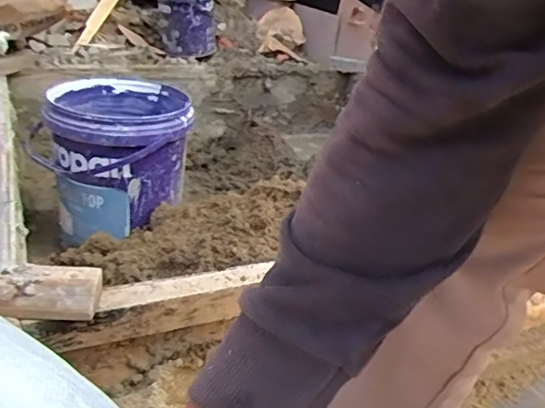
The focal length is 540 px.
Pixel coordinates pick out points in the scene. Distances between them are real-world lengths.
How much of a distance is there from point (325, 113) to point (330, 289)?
1.80 metres

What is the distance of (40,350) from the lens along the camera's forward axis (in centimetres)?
44.4

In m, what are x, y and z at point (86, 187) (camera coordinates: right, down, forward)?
(-0.377, -0.033, 1.096)

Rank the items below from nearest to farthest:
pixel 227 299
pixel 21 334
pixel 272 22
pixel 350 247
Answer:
1. pixel 350 247
2. pixel 21 334
3. pixel 227 299
4. pixel 272 22

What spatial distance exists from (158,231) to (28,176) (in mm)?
646

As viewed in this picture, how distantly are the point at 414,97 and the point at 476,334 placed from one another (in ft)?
0.62

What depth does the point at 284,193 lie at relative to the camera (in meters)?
0.94

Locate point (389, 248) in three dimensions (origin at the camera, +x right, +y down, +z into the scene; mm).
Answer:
(54, 21, 250)

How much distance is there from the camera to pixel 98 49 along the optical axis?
65.07 inches

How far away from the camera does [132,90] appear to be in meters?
1.31

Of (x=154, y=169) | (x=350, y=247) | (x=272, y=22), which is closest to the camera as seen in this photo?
(x=350, y=247)

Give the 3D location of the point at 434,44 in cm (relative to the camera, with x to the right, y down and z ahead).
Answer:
(7.1, -7.0, 23.7)

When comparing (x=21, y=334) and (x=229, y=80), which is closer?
(x=21, y=334)

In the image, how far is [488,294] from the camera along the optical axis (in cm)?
32.7

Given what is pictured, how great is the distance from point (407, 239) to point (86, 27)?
167.9 centimetres

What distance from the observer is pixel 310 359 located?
25.7 centimetres

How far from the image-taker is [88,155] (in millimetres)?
1053

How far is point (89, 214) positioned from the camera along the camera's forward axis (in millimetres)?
1129

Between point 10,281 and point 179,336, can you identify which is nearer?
point 10,281

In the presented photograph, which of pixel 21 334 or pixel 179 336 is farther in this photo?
pixel 179 336

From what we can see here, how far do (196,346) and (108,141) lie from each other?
0.48 meters

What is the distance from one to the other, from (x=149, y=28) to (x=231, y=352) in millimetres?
1777

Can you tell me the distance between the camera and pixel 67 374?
42.9cm
